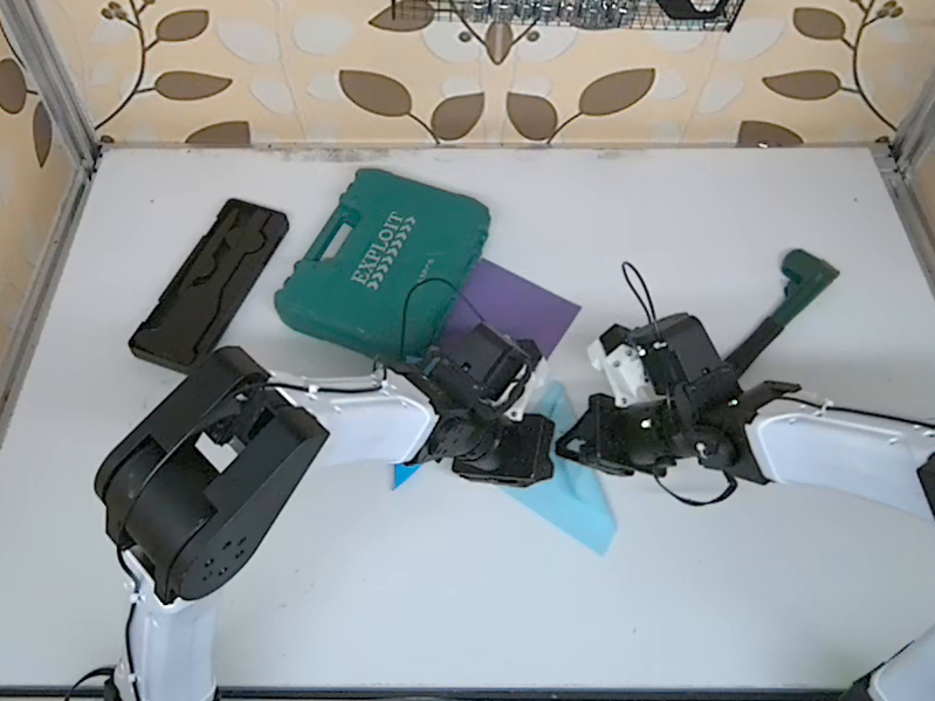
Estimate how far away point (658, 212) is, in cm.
119.3
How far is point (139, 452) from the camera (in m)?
0.52
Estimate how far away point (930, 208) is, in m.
1.22
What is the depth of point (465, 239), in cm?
107.1
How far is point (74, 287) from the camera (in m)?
1.10
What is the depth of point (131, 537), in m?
0.52
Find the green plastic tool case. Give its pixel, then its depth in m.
(387, 272), 1.030 m
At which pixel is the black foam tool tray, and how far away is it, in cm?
(194, 314), 103.7 cm
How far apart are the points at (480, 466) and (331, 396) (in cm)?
29.0
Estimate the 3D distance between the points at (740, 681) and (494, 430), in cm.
32.2
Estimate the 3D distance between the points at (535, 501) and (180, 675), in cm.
40.5
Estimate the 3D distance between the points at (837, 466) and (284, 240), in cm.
73.5
